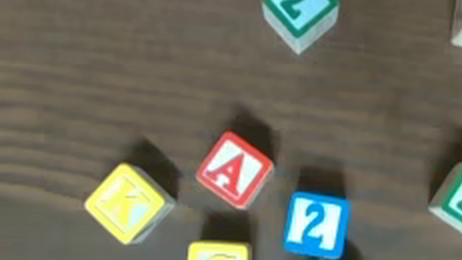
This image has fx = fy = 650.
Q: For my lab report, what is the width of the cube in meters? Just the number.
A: 0.032
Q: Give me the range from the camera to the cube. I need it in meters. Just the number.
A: 0.329
